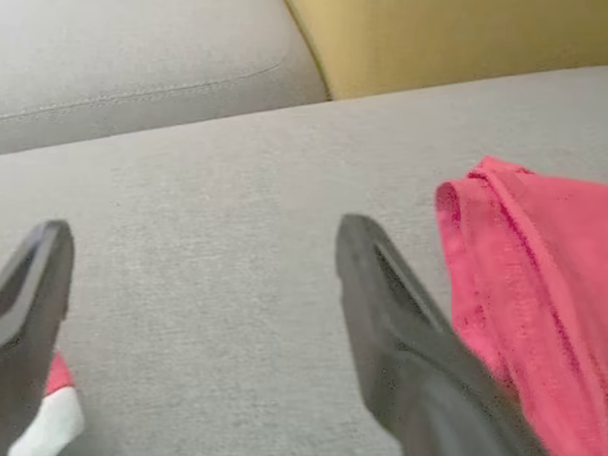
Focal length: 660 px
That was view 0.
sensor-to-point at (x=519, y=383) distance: 23.3 cm
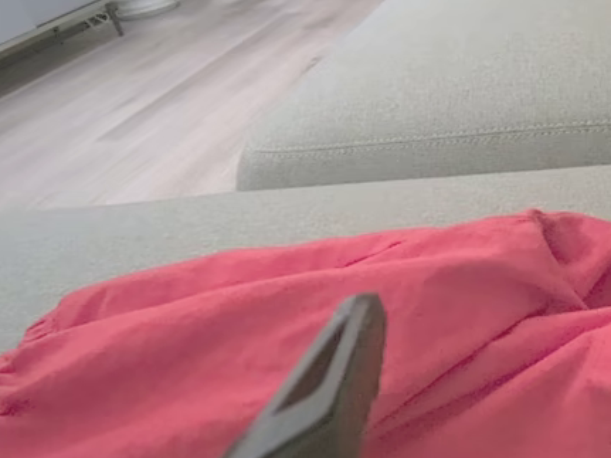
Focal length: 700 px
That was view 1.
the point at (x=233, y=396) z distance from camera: 24.3 cm
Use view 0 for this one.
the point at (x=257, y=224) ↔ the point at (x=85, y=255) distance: 9.2 cm
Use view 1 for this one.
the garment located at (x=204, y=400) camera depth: 24.7 cm
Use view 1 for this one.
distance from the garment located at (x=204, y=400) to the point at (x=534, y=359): 11.0 cm
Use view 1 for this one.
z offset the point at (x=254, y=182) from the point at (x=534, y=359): 52.1 cm
